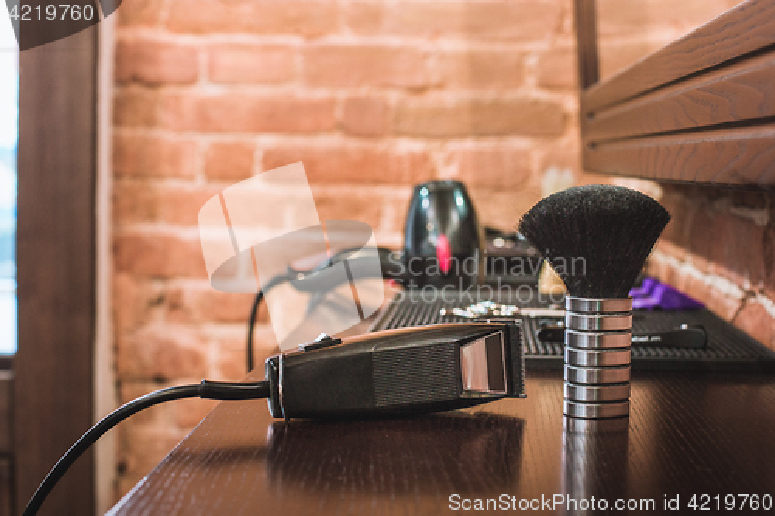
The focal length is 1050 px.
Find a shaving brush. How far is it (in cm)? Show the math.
Location: (595, 284)
Opposite edges: (595, 185), (599, 417)
Size in the image = sqrt((599 - 595)^2 + (417 - 185)^2) = 232 px
Real size: about 13.9 cm
Depth = focal length * real size / size in the image = 1050 * 13.9 / 232 = 62.9 cm
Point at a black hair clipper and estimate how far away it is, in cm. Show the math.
Location: (399, 371)
Opposite edges: (272, 386), (523, 358)
Size in the image = sqrt((523 - 272)^2 + (386 - 358)^2) = 253 px
Real size: about 15.4 cm
Depth = focal length * real size / size in the image = 1050 * 15.4 / 253 = 63.9 cm
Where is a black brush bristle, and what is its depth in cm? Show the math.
Location: (595, 236)
Opposite edges: (520, 231), (657, 237)
Size in the image = sqrt((657 - 520)^2 + (237 - 231)^2) = 137 px
Real size: about 8.2 cm
Depth = focal length * real size / size in the image = 1050 * 8.2 / 137 = 62.8 cm
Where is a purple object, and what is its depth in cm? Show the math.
Location: (661, 298)
Opposite edges: (630, 292), (704, 306)
Size in the image = sqrt((704 - 630)^2 + (306 - 292)^2) = 75 px
Real size: about 7.4 cm
Depth = focal length * real size / size in the image = 1050 * 7.4 / 75 = 103.6 cm
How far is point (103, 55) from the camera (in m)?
1.461
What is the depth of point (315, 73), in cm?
147.9
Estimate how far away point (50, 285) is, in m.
1.433
